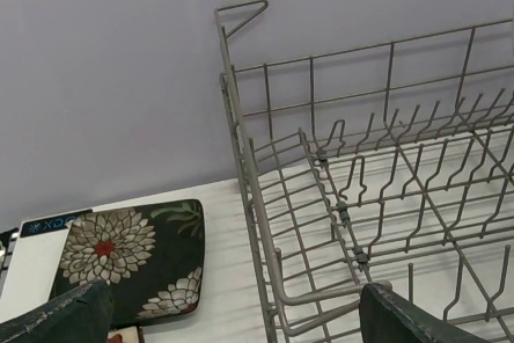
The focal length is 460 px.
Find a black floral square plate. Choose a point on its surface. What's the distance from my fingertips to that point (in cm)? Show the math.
Where the fingertips would meet: pixel (233, 292), depth: about 14.9 cm
Black floral square plate: pixel (146, 248), depth: about 60.9 cm
Forward = object depth - fingertip depth = 60.9 - 14.9 = 46.0 cm
Right of the fingertips: about -13.2 cm
Down from the fingertips: about -0.6 cm
Distance = sqrt(forward^2 + right^2 + down^2) = sqrt(46.0^2 + (-13.2)^2 + (-0.6)^2) = 47.9 cm
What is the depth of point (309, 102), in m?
0.633
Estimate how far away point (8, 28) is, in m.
0.506
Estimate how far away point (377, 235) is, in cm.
55.3
